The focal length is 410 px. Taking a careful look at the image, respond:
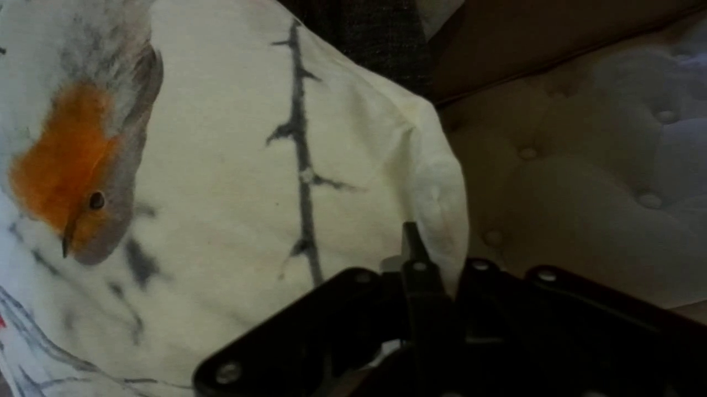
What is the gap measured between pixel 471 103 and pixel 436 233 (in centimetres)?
49.8

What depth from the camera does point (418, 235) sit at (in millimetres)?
154

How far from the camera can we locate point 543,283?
119 mm

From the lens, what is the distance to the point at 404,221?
16.8cm

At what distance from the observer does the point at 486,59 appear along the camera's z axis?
568 mm

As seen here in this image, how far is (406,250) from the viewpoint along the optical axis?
0.146 m

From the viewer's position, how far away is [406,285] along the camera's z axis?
11.6 centimetres

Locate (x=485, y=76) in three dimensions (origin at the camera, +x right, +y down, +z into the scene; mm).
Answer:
(186, -180, 583)

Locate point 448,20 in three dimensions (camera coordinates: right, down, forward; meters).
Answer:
(0.122, -0.240, 0.534)

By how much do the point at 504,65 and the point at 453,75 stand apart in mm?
70

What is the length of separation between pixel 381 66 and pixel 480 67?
204mm

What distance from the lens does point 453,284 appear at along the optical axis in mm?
132

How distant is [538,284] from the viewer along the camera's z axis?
11.9 cm

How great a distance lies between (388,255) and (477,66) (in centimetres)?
48.5

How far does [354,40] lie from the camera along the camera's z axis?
17.04 inches

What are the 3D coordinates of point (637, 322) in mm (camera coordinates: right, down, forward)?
(69, 30, 100)
